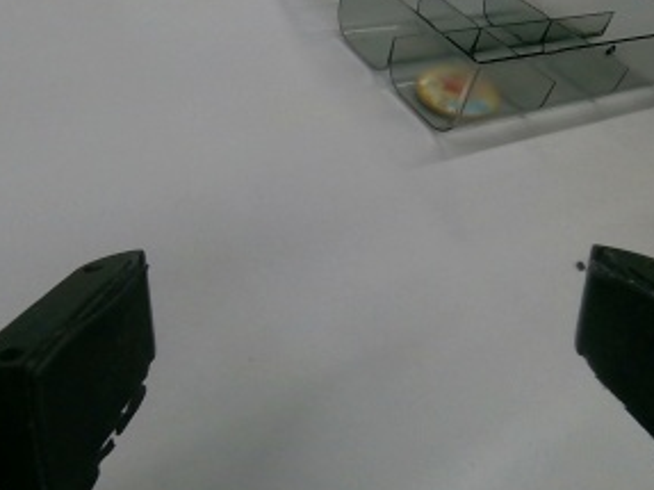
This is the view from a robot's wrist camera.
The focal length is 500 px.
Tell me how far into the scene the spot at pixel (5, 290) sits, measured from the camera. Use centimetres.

16.0

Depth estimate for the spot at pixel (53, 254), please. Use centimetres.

17.3

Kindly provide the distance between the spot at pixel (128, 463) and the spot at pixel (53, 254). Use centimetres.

8.2

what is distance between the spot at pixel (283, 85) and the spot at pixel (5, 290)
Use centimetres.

16.9

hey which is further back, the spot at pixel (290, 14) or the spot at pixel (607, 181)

spot at pixel (290, 14)

